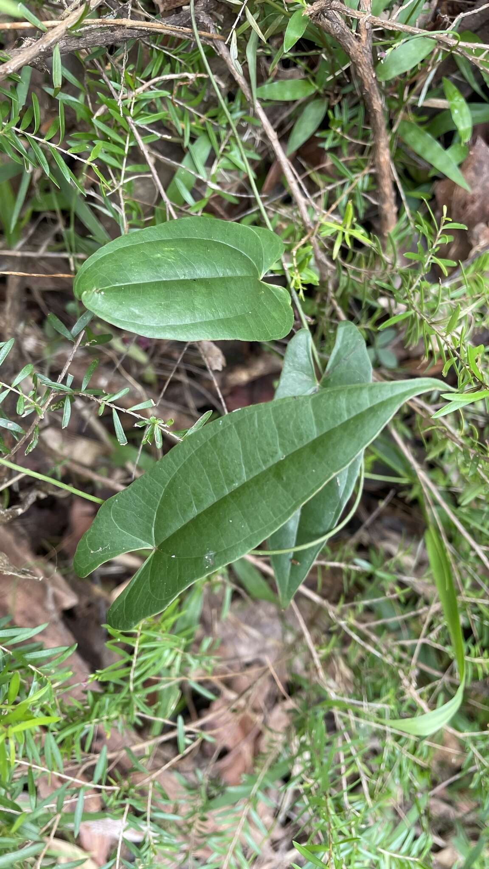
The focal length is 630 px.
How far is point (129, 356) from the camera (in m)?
0.257
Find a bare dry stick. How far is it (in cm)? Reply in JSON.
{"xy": [282, 164], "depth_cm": 19.7}
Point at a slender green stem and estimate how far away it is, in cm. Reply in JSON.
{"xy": [324, 536], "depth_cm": 17.0}
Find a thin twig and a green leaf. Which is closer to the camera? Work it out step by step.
Thin twig: pixel (143, 150), depth ~ 18.7 cm
Green leaf: pixel (233, 489), depth ~ 14.8 cm
Depths: 14.8 < 18.7
Closer: green leaf
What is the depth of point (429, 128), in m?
0.218
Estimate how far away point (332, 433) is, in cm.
13.9
